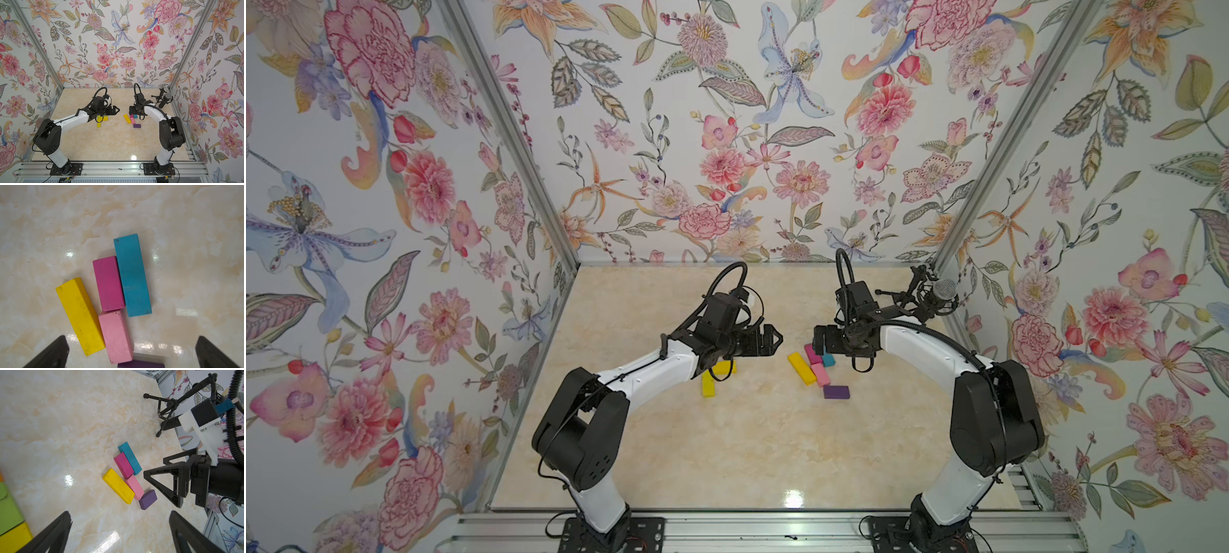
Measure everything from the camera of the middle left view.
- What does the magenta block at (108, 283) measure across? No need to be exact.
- 1 inch or so.
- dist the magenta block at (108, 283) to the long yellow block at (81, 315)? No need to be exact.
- My estimate is 2 inches.
